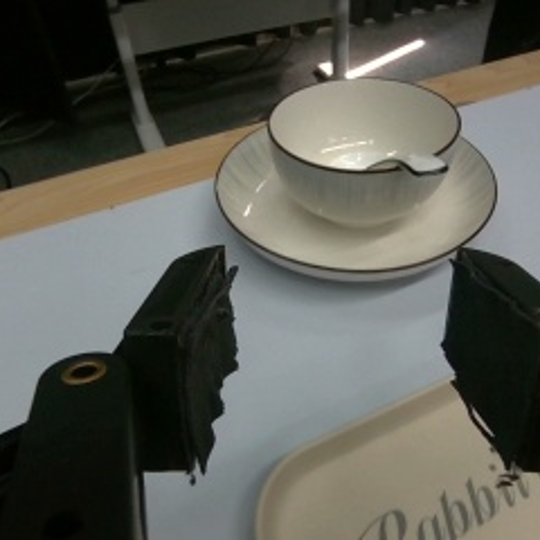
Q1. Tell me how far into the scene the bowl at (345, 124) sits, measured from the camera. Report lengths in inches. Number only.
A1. 13.3

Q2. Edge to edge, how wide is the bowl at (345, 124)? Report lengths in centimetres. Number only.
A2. 9.7

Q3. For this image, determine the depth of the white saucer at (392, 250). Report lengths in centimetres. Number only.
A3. 30.4

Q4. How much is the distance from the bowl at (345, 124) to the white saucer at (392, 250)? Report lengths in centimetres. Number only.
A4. 9.8

